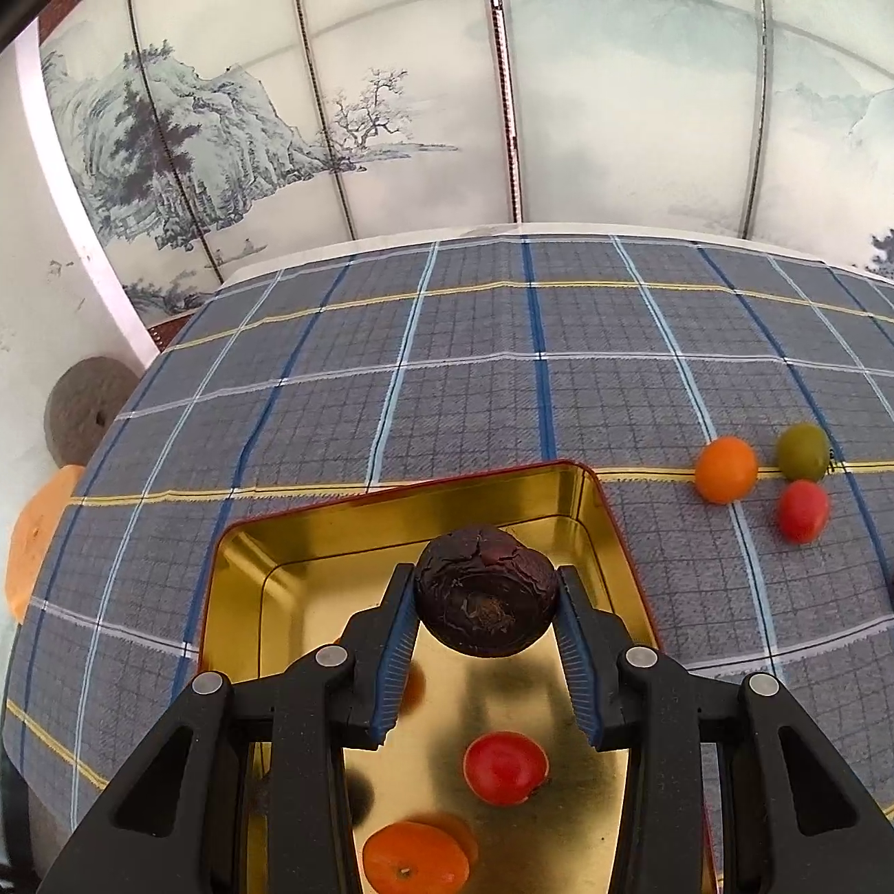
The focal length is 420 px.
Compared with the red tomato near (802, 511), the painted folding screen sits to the left in the photo.
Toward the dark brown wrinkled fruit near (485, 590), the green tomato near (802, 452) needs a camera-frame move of 0.18 meters to the left, 0.04 meters down and 0.09 meters back.
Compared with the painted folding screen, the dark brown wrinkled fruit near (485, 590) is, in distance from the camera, closer.
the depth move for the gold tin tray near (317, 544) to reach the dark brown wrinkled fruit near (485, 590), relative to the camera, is closer
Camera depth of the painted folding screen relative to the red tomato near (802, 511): farther.
